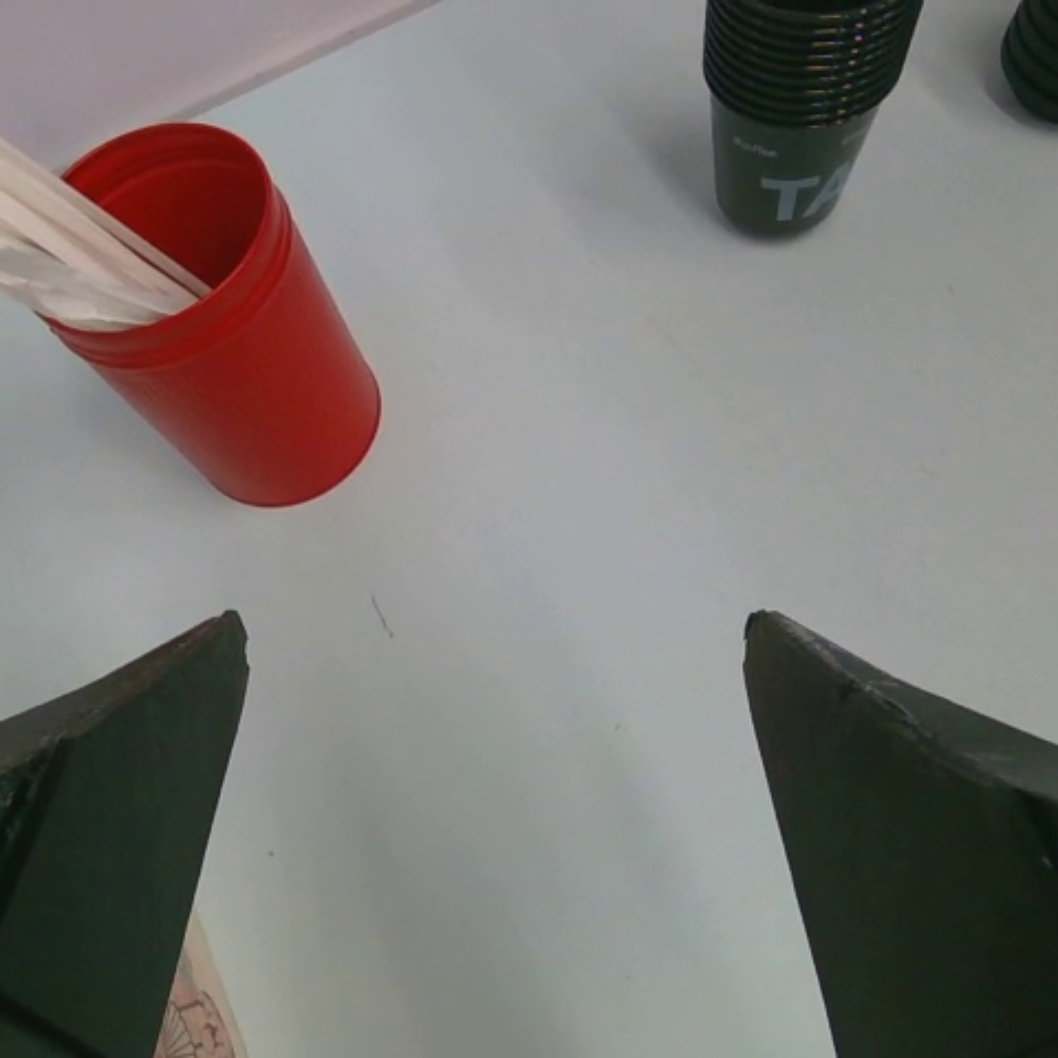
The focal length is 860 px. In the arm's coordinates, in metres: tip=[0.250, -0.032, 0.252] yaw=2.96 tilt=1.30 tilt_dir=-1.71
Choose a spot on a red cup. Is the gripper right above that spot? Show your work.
Red cup: pixel (256, 380)
Spot straight below the gripper: (590, 802)
Error right in the image ~ -0.124 m
Error up in the image ~ 0.158 m
Image right, in the arm's axes = (cos(yaw), sin(yaw)) = (cos(2.96), sin(2.96)) = (-0.984, 0.181)
Image up, in the arm's axes = (-sin(yaw), cos(yaw)) = (-0.181, -0.984)
Move = error right * image right + error up * image up = -0.124 * (-0.984, 0.181) + 0.158 * (-0.181, -0.984) = (0.093, -0.178) m
Target = tip + move = (0.250, -0.032) + (0.093, -0.178) = (0.343, -0.210) m
Distance to move = sqrt(0.093**2 + (-0.178)**2) = 0.201 m
Lined up (within 0.02 m)? 0.201 >= 0.02, so no
